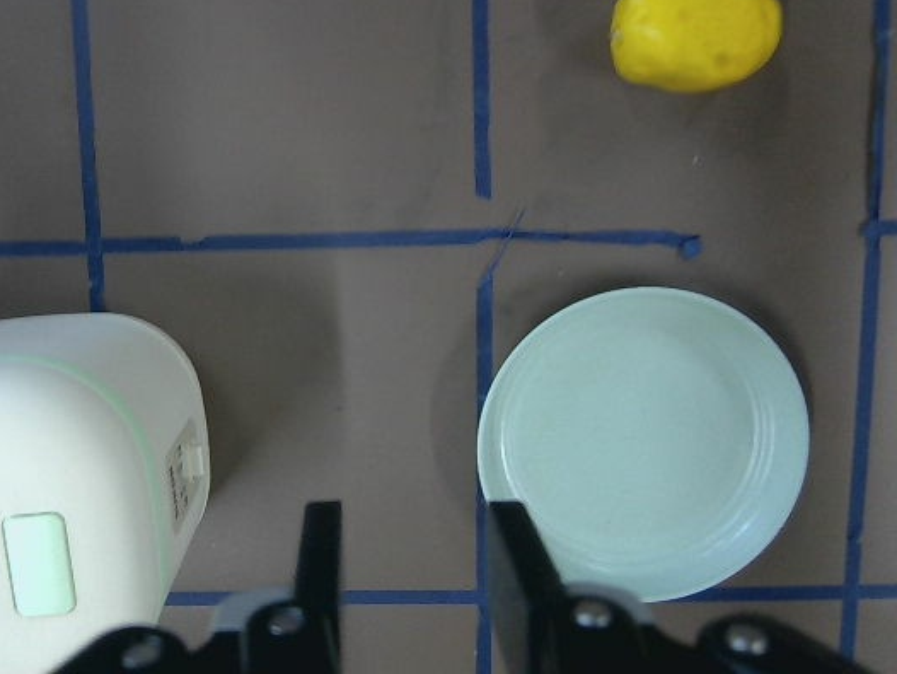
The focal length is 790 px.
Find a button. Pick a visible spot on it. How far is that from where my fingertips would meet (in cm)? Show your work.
Where the fingertips would meet: pixel (415, 555), depth ≈ 16.0 cm
Button: pixel (38, 555), depth ≈ 32.5 cm
Forward = object depth - fingertip depth = 32.5 - 16.0 = 16.5 cm
Right of the fingertips ≈ -14.5 cm
Down from the fingertips ≈ 6.3 cm
Total distance = sqrt(forward^2 + right^2 + down^2) = sqrt(16.5^2 + (-14.5)^2 + 6.3^2) = 22.9 cm
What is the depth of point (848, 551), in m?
0.507
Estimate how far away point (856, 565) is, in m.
0.508
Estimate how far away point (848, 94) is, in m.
0.472
